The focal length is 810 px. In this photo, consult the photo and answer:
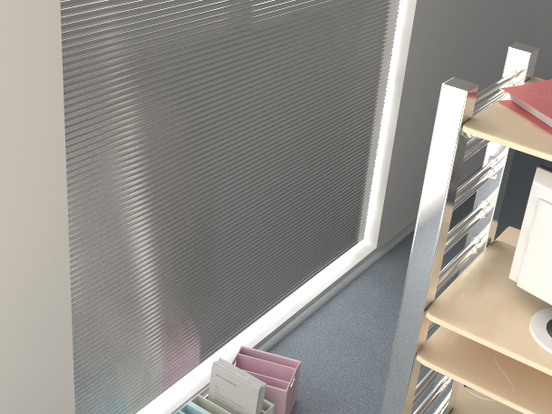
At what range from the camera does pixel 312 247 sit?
12.2ft

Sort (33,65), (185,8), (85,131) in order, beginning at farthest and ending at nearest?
(185,8) → (85,131) → (33,65)

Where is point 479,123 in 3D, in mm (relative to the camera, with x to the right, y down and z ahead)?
(523, -213, 2030)

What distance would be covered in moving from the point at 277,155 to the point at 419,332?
3.55 ft

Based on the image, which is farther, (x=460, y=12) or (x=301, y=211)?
(x=460, y=12)

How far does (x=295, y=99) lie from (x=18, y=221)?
1.35 meters

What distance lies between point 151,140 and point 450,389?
1.42 meters

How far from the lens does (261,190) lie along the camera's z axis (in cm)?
316

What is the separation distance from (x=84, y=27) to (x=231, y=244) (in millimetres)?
1207

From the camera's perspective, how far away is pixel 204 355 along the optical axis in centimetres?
325

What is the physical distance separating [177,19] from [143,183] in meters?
0.52

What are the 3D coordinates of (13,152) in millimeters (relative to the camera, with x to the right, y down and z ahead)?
(-636, -132, 1999)

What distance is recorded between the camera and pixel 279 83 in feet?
9.82

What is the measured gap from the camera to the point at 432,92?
13.4ft

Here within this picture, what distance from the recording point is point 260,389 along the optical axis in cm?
284

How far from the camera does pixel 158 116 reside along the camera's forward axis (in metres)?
2.50

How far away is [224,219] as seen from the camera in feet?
9.89

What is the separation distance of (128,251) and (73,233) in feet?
0.88

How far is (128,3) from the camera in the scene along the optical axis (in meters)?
2.23

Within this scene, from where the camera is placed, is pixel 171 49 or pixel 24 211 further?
pixel 171 49

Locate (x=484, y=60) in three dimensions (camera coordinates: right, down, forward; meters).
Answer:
(1.21, -0.85, 4.58)

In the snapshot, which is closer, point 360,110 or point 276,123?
point 276,123

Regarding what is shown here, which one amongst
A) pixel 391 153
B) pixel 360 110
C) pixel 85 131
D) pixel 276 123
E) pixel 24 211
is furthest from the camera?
pixel 391 153
